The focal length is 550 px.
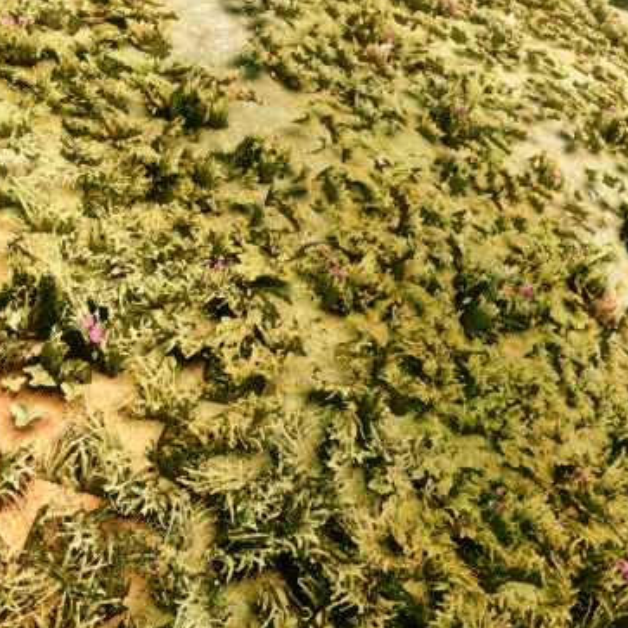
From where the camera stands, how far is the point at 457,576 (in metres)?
2.53

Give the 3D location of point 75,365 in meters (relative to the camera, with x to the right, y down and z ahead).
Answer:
(-1.21, 0.28, 2.96)

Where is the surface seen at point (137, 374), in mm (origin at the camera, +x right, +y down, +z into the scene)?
(-918, 333, 3025)

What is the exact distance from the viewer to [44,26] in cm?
471

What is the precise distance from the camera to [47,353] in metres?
2.84

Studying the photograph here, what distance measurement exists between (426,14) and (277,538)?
6471 millimetres

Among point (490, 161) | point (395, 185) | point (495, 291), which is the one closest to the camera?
point (495, 291)

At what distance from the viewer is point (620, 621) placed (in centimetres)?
266

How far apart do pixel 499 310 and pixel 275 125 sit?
230 centimetres

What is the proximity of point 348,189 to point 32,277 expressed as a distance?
2241mm

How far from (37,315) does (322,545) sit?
6.11 ft

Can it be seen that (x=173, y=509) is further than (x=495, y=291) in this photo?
No

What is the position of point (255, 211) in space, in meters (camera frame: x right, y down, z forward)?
(-0.38, -0.69, 3.95)

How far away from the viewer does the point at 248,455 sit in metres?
2.87

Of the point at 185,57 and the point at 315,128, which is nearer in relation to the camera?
the point at 315,128

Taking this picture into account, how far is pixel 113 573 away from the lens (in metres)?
2.32

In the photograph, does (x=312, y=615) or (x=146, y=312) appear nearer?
(x=312, y=615)

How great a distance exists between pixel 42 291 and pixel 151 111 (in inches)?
88.0

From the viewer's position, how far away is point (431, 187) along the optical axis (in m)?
4.75

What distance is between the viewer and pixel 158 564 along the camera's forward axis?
2485 mm

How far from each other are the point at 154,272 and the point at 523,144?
14.2ft

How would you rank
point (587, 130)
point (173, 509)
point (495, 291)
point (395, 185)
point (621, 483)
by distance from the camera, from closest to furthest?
1. point (173, 509)
2. point (621, 483)
3. point (495, 291)
4. point (395, 185)
5. point (587, 130)

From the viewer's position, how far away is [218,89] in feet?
15.5
